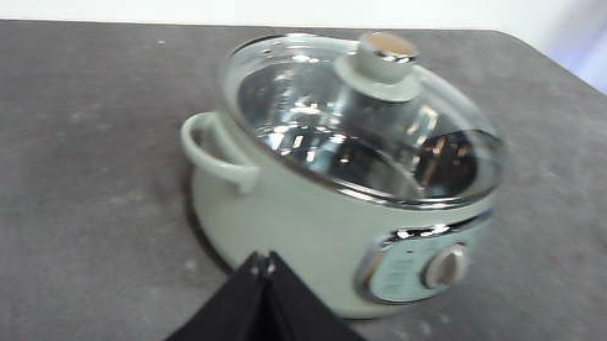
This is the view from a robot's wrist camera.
how wide would u say the knob at x=447, y=268 is
Measure in mm. A rough figure will do. Number only.
Answer:
34
How far apart are the pot at x=384, y=221 and the knob at x=447, y=268 in real space, point to point? Measure in mm. A rough figure will do. Number only.
Answer:
67
What distance separates the pot at x=384, y=221 from the camera? Measure in mm. A rough figure will do. Number only.
Answer:
364
